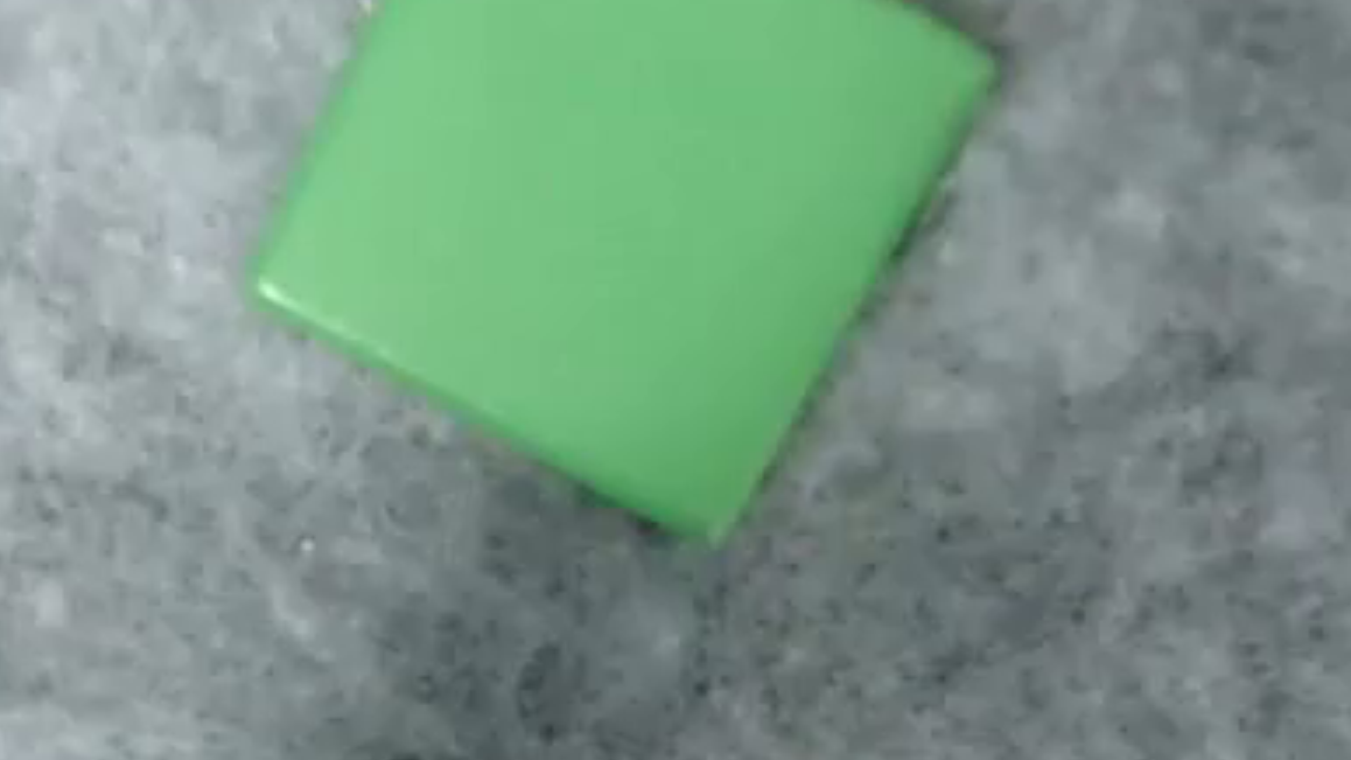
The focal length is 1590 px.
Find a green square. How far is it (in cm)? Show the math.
Pixel: (628, 145)
Edges: (364, 21), (861, 303)
Span in pixels = √((861 - 364)² + (303 - 21)²) = 571 px
Actual span ≈ 3.5 cm
Depth = focal length · actual span / span in pixels = 1590 · 3.5 / 571 = 9.7 cm
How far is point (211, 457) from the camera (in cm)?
10.9
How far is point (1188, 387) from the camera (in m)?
0.110
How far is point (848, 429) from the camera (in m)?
0.110
